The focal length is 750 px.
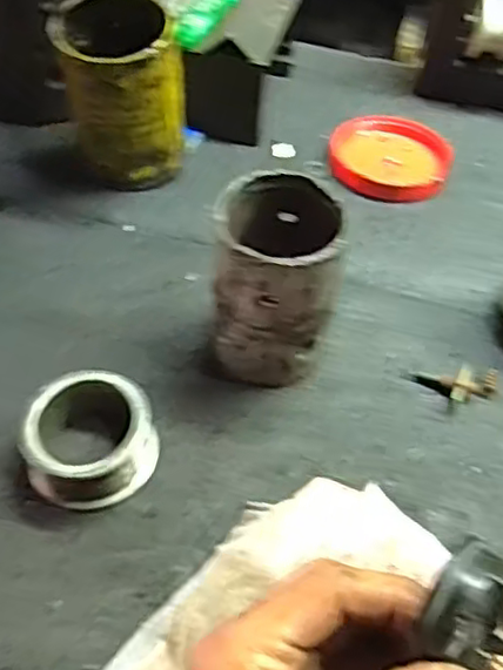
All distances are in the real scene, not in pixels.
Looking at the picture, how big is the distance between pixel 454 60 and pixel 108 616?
49.1cm

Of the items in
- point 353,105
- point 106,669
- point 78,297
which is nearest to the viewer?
point 106,669

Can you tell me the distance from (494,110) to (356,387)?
13.32 inches

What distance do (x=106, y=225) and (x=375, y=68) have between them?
11.85 inches

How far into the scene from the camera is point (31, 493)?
0.392 metres

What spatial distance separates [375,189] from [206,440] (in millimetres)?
239

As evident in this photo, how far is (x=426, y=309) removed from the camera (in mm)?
481

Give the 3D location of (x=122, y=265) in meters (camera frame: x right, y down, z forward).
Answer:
(-0.083, -0.046, 0.487)

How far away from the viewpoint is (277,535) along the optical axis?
371 millimetres

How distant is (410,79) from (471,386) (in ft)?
1.129

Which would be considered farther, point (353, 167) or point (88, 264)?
point (353, 167)

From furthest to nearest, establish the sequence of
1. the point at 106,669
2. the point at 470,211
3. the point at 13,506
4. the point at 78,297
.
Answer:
1. the point at 470,211
2. the point at 78,297
3. the point at 13,506
4. the point at 106,669

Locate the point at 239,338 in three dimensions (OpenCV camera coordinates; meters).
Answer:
(-0.006, 0.001, 0.407)

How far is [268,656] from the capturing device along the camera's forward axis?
0.870 ft

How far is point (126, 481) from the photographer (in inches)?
15.26

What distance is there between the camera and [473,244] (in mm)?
520

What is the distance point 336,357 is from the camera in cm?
45.0

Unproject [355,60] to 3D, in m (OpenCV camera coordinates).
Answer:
(0.094, -0.247, 0.652)

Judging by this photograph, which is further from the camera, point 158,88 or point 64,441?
point 158,88

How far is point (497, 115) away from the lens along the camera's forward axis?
633 mm

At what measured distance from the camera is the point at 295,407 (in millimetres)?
426

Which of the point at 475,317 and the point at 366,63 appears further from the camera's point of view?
the point at 366,63

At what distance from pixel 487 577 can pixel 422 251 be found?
29.8 cm
